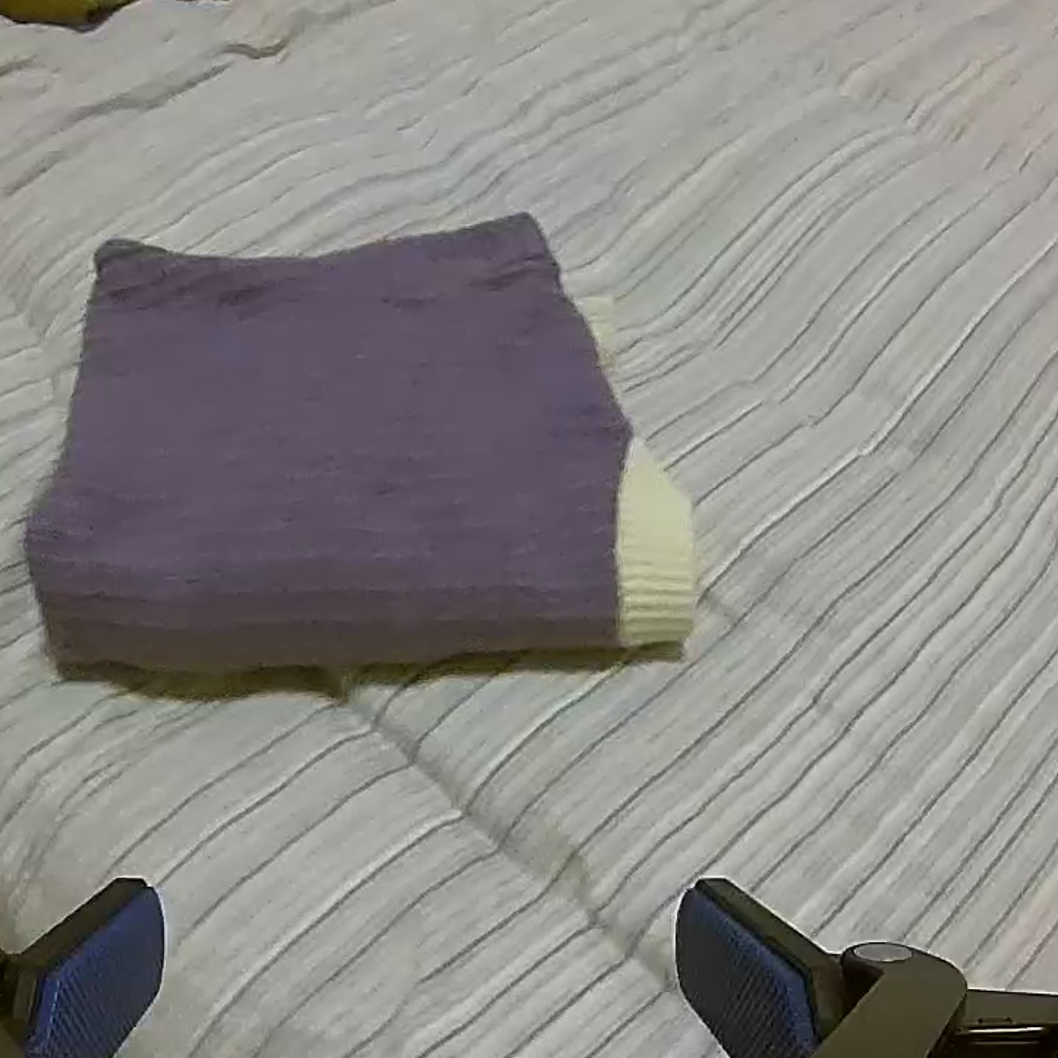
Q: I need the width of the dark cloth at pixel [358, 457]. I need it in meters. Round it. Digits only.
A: 0.24
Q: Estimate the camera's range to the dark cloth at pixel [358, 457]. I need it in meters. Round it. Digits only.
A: 0.44
